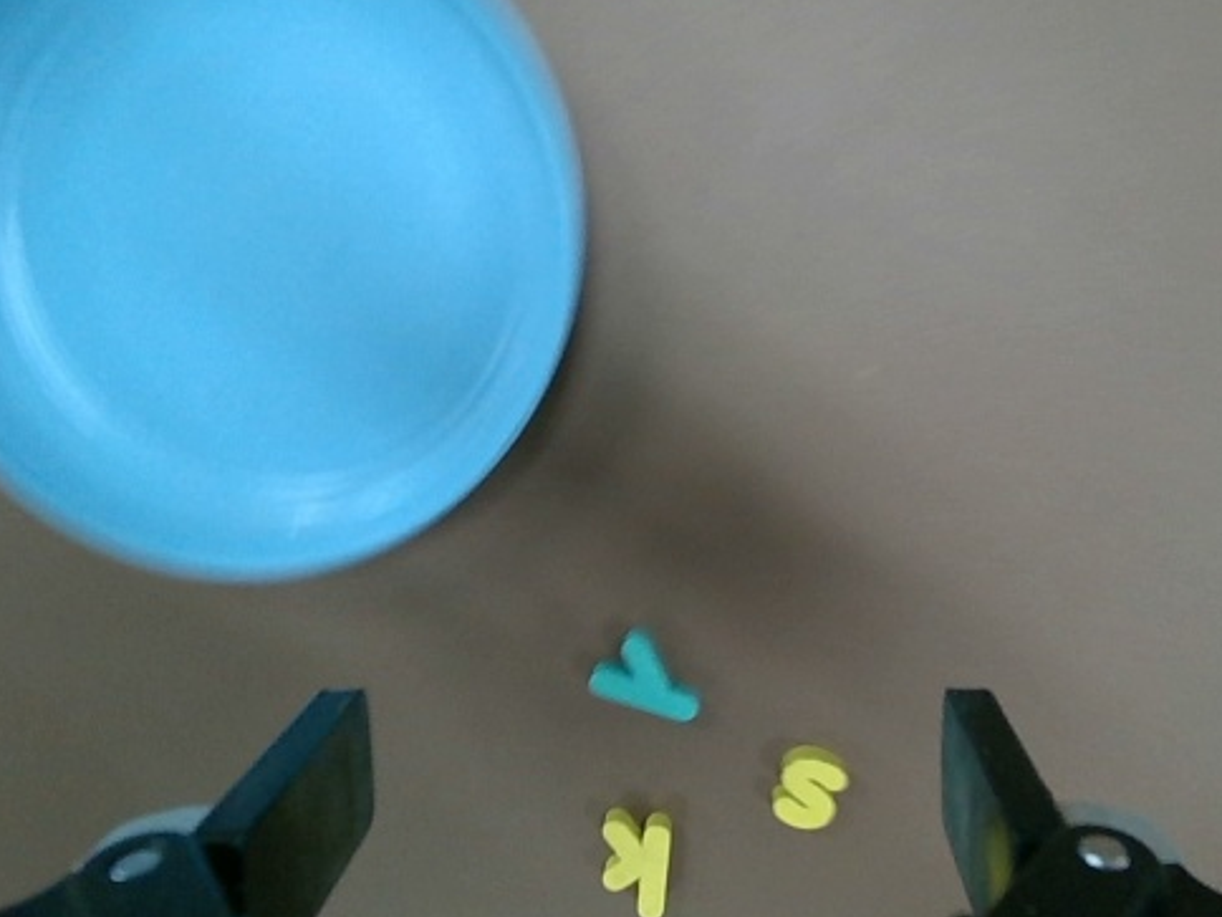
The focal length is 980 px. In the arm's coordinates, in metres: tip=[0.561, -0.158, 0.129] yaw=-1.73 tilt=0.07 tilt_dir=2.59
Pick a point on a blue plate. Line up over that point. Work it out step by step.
Blue plate: pixel (243, 185)
Going straight down, the gripper lands at: (698, 473)
Gap right in the picture ≈ -0.134 m
Gap up in the picture ≈ 0.091 m
Picture right, in the arm's axes = (cos(yaw), sin(yaw)) = (cos(-1.73), sin(-1.73)) = (-0.159, -0.987)
Picture up, in the arm's axes = (-sin(yaw), cos(yaw)) = (0.987, -0.159)
Move = gap right × picture right + gap up × picture up = -0.134 × (-0.159, -0.987) + 0.091 × (0.987, -0.159) = (0.111, 0.118) m
Goal = tip + move = (0.561, -0.158) + (0.111, 0.118) = (0.672, -0.040) m
Distance to move = √(0.111² + 0.118²) = 0.162 m
Already lined up (within 0.02 m)? 0.162 ≥ 0.02, so no
